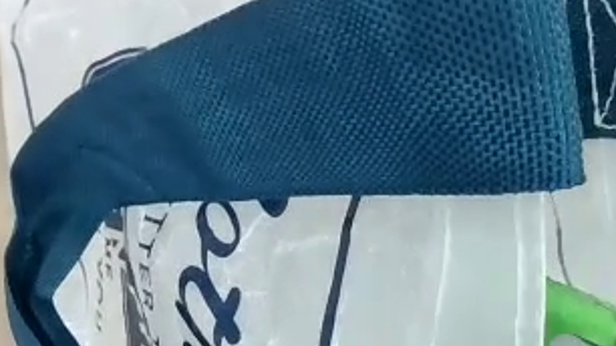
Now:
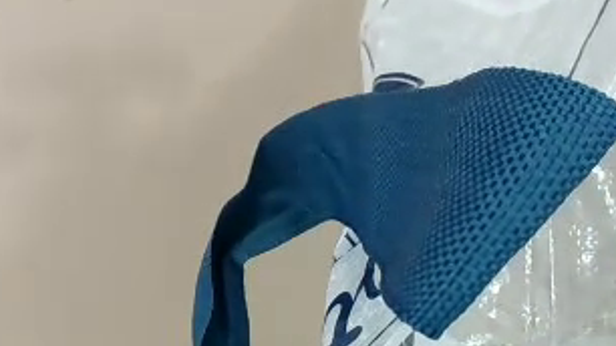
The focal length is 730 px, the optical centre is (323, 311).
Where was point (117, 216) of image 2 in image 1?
out of view
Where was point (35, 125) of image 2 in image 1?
out of view
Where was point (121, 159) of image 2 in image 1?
out of view
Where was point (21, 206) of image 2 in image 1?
out of view
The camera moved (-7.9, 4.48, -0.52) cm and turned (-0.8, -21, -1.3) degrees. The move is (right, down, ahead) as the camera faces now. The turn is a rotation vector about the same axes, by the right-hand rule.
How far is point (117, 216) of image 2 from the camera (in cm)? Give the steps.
In image 1: out of view, so can't triangulate
Depth by eye ~ 35.4 cm
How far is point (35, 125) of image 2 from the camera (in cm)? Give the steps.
In image 1: out of view, so can't triangulate
Depth by eye ~ 33.8 cm
